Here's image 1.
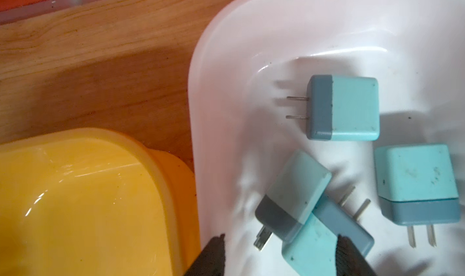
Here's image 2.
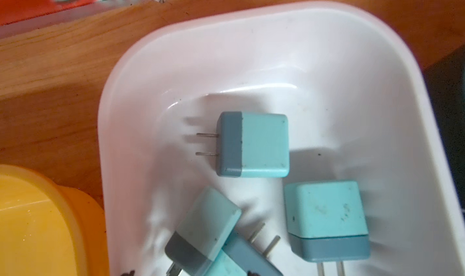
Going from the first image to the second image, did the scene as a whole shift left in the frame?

yes

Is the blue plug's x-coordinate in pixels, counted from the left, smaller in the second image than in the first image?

yes

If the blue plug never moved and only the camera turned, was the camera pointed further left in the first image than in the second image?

yes

